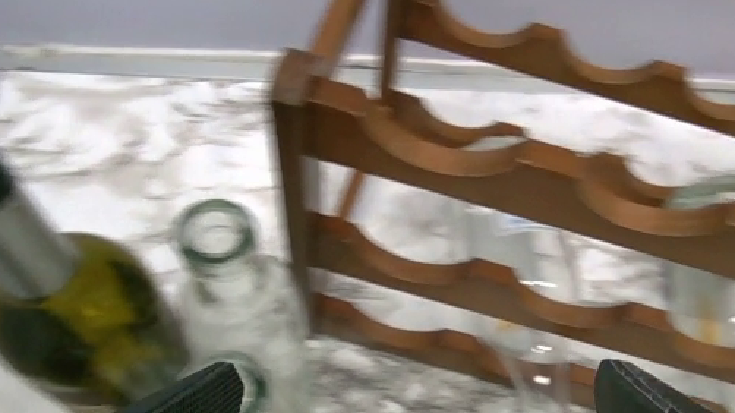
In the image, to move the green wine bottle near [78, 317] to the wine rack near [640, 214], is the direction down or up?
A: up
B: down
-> A
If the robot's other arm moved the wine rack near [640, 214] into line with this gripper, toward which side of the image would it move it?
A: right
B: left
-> B
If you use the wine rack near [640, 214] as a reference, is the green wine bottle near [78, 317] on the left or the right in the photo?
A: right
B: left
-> B
